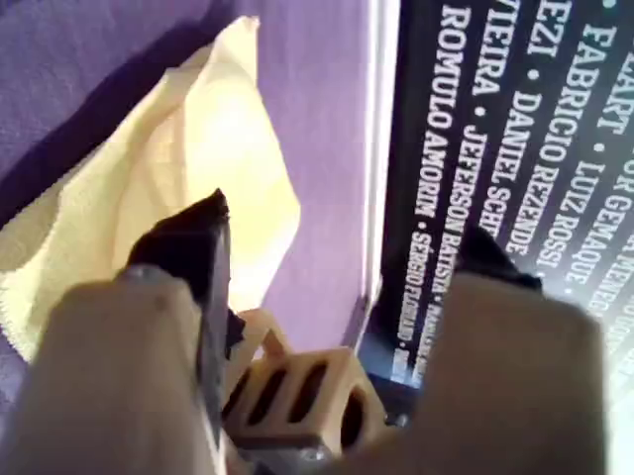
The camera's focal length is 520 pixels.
how far away is the spot at 525,219 from the camera in this shot
[mm] Leave out the unit.
Answer: 687
what depth is the spot at 559,60 at
[mm] Leave out the unit.
Answer: 515
the camera and the spot at 600,258 more than 1500 mm apart?
Answer: nope
The spot at 515,111 and the spot at 525,219: distance? [mm] Leave out the unit.
Answer: 171
From this vantage point, how far off is the spot at 450,173? [mm] Leave out the unit.
Answer: 674
depth of the spot at 84,43
[mm] Leave out the unit.
Answer: 152
Checking: how far is the spot at 84,43 from the spot at 600,258? [mm] Leave out the unit.
Answer: 718
